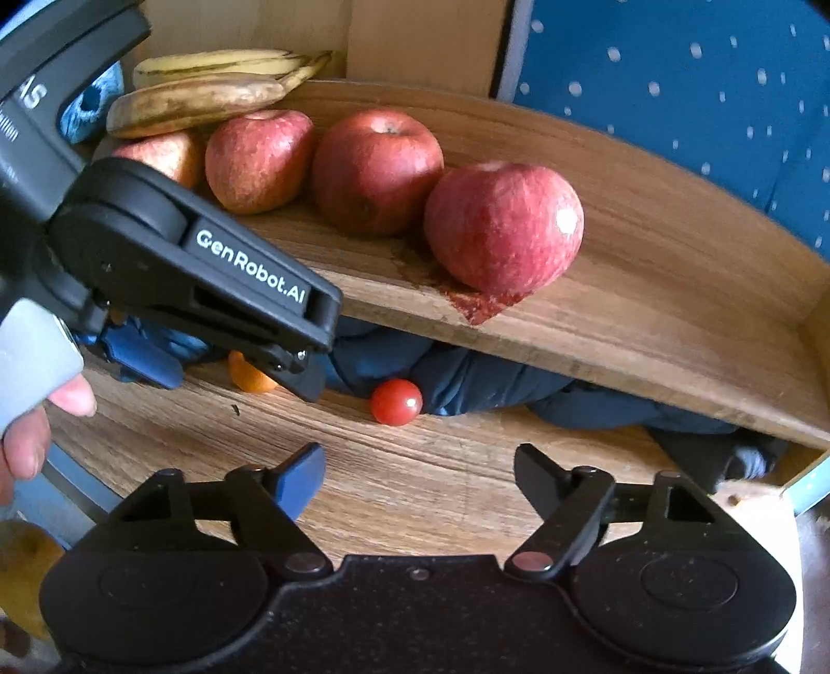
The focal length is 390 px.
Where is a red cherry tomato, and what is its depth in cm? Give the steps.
Location: (396, 403)
Endpoints: (370, 402), (422, 402)
Size in the image = 422 - 370 = 52 px
Physical size ≈ 2.7 cm
Distance from the camera = focal length · physical size / size in the image = 390 · 2.7 / 52 = 20.2 cm
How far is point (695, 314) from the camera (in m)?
0.189
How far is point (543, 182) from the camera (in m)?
0.137
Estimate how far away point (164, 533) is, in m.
0.055
